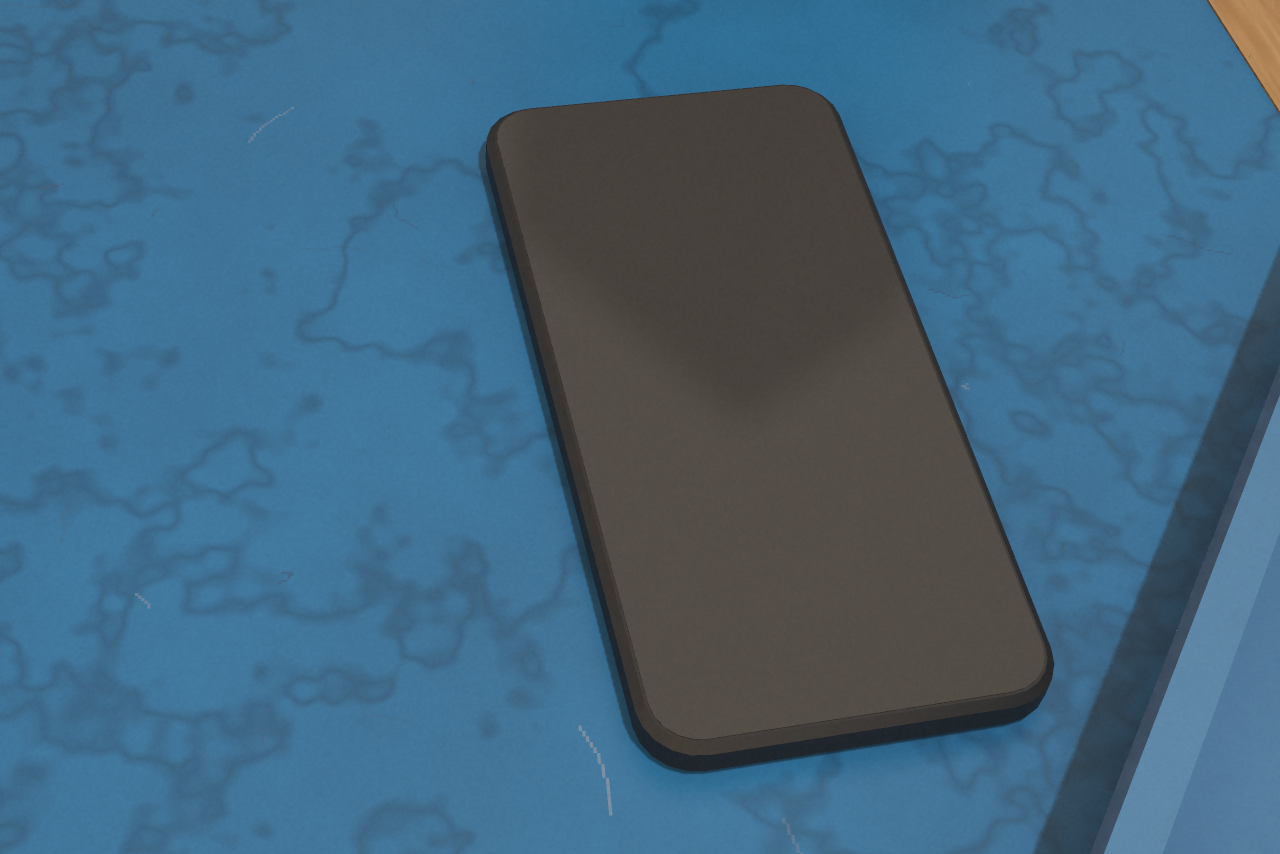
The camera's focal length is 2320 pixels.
est. distance the phone at column 757, row 432 to the point at column 746, row 535 - 0.023 m
more remote of the point at column 460, row 51 and the point at column 702, row 586 - The point at column 460, row 51
the phone at column 757, row 432 z distance from camera - 0.410 m
line length the point at column 468, row 700 to the point at column 953, row 481 - 0.094 m
the point at column 468, row 700 observed depth - 0.380 m
farther item, the point at column 232, row 87 vs the point at column 998, row 830 - The point at column 232, row 87
measured depth of the point at column 746, row 535 - 0.395 m
the point at column 953, row 481 depth from viewpoint - 0.407 m
